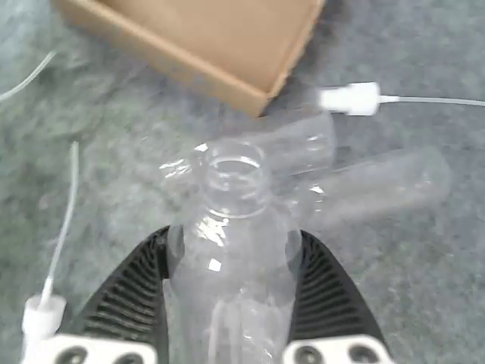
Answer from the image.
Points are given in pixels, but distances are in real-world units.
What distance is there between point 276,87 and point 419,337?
20.7 cm
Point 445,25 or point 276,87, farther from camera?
Point 445,25
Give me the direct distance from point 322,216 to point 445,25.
17.1 cm
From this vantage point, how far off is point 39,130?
24.5 cm
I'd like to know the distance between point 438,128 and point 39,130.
28.8 cm
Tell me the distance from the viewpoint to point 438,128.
25.4 cm
